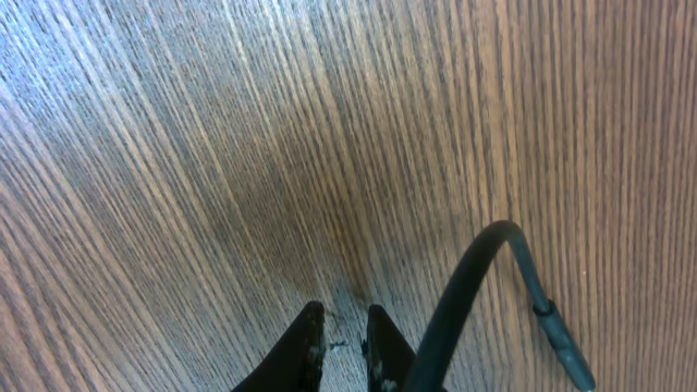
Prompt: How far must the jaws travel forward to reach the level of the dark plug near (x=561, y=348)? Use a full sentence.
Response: Along the gripper's pointing direction, the dark plug near (x=561, y=348) lies ahead of the fingertips by 0.013 m.

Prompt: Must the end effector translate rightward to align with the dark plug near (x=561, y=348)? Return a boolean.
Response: true

